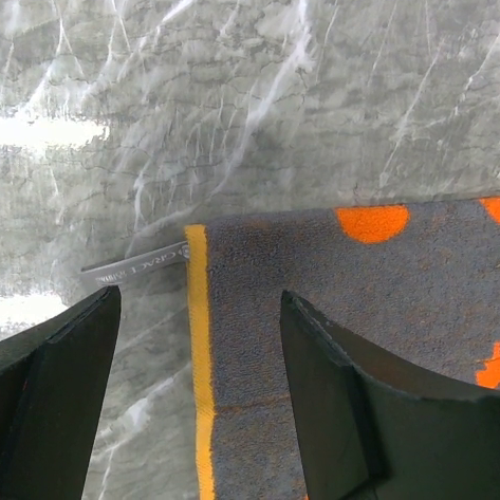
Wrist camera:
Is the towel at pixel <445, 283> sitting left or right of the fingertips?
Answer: right
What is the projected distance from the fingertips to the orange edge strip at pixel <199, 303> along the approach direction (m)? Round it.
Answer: 0.03 m
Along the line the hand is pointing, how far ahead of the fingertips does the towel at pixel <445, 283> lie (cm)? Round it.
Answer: 5 cm
